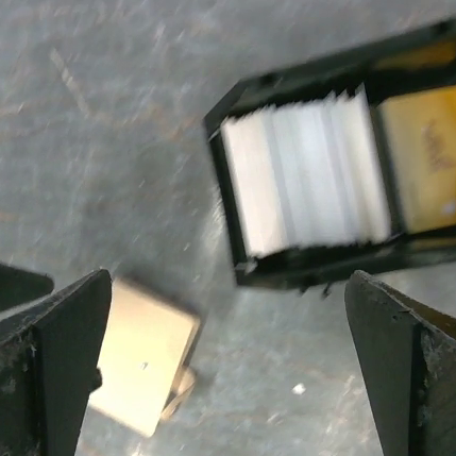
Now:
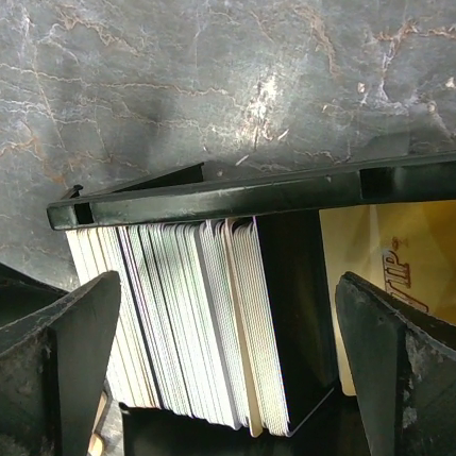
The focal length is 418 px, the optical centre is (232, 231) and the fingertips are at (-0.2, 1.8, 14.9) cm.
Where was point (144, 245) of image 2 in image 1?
[289, 118]
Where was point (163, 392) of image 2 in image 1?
[295, 227]
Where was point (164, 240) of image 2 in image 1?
[303, 112]
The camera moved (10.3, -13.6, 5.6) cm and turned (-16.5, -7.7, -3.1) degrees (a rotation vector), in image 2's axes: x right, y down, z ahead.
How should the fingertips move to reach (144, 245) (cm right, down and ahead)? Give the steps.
Same point in image 1: (289, 118)
Lens distortion: small
Without the rotation = (289, 118) rotated by (16.5, 7.7, 3.1) degrees = (371, -27)
Disparity in y = -27 - 245 = -272 px
Pixels from centre = -27 - 231 = -258 px
Depth = (focal length · move down - pixels from centre · move ahead) / disparity = (418 · (-13.6) - (-258) · 5.6) / (-272) = (-5684.8 - (-1444.8)) / (-272) = -4240 / (-272) = 15.6 cm
Right of the camera = (x - centre x) · depth / focal length = (144 - 232) · 15.6 / 418 = -3.3 cm
Down from the camera = (y - centre y) · depth / focal length = (245 - 231) · 15.6 / 418 = 0.5 cm
From the fingertips = (right, down, depth) - fingertips = (-3.3, 0.5, 15.6) - (-0.2, 1.8, 14.9) = (-3.1, -1.3, 0.7) cm
Between the fingers? maybe
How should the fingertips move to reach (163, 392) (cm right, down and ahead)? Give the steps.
Same point in image 1: (295, 227)
Lens distortion: small
Without the rotation = (295, 227) rotated by (16.5, 7.7, 3.1) degrees = (362, 106)
Disparity in y = 106 - 392 = -286 px
Pixels from centre = 106 - 231 = -125 px
Depth = (focal length · move down - pixels from centre · move ahead) / disparity = (418 · (-13.6) - (-125) · 5.6) / (-286) = (-5684.8 - (-700)) / (-286) = -4984.8 / (-286) = 17.4 cm
Right of the camera = (x - centre x) · depth / focal length = (163 - 232) · 17.4 / 418 = -2.9 cm
Down from the camera = (y - centre y) · depth / focal length = (392 - 231) · 17.4 / 418 = 6.7 cm
From the fingertips = (right, down, depth) - fingertips = (-2.9, 6.7, 17.4) - (-0.2, 1.8, 14.9) = (-2.7, 4.9, 2.5) cm
Between the fingers? no
